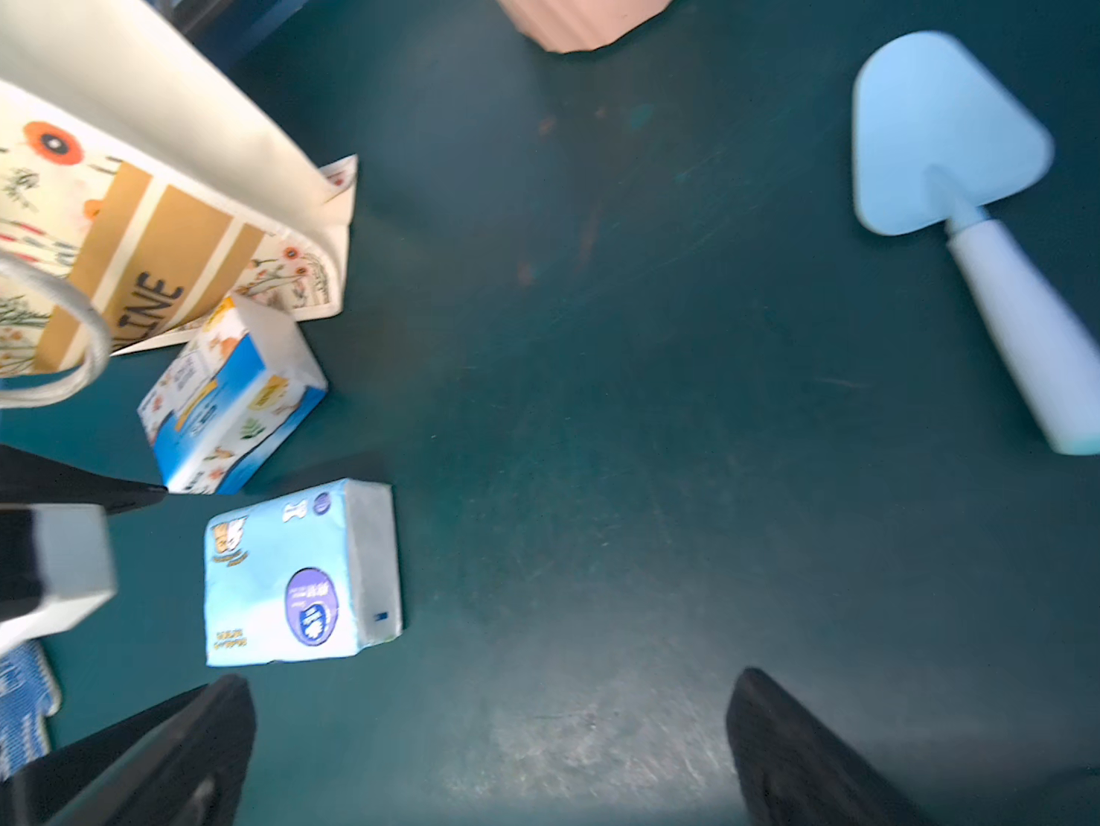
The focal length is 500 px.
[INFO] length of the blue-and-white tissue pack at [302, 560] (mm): 141
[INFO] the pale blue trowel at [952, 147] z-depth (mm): 245
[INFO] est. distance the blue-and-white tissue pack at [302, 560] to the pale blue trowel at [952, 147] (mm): 415
